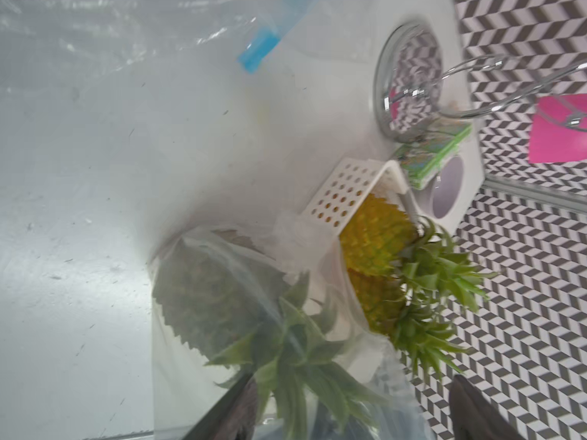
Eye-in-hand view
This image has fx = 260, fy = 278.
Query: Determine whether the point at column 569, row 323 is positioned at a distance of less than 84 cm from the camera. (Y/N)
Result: Y
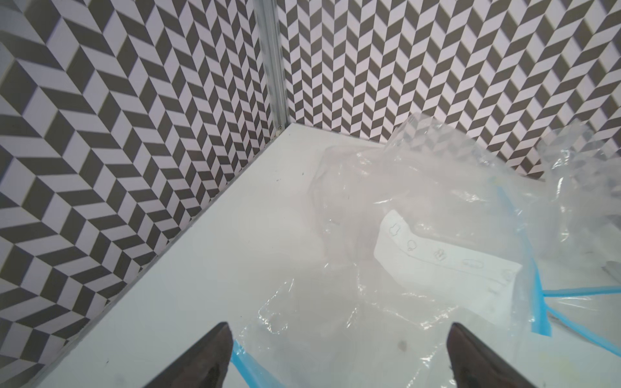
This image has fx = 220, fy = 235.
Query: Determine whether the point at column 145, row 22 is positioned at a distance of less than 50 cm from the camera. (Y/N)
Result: Y
